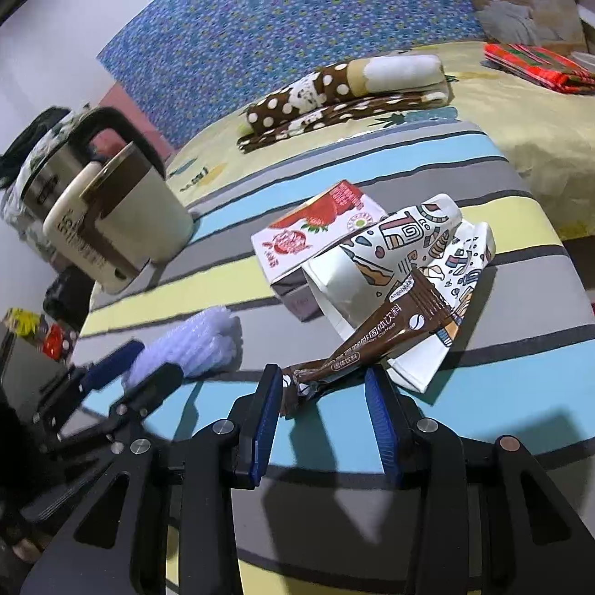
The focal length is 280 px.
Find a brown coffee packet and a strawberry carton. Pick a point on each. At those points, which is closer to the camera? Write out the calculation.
Brown coffee packet: at (374, 338), depth ≈ 11.7 cm
Strawberry carton: at (317, 220), depth ≈ 15.8 cm
Depths: 11.7 < 15.8
Answer: brown coffee packet
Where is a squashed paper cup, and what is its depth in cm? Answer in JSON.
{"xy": [418, 255], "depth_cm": 12.5}
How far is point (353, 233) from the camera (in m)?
0.139
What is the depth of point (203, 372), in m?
0.168
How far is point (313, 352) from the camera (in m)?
0.151
